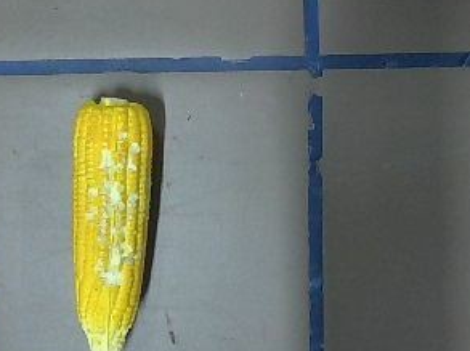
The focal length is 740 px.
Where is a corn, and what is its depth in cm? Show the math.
Pixel: (114, 125)
Opposite edges: (74, 232), (146, 233)
Size in pixels = sqrt((146 - 74)^2 + (233 - 232)^2) = 72 px
Actual size ≈ 4.7 cm
Depth = focal length * actual size / size in pixels = 740 * 4.7 / 72 = 48.3 cm
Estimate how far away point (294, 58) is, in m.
0.506
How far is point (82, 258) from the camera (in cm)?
48.5
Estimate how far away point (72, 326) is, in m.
0.532
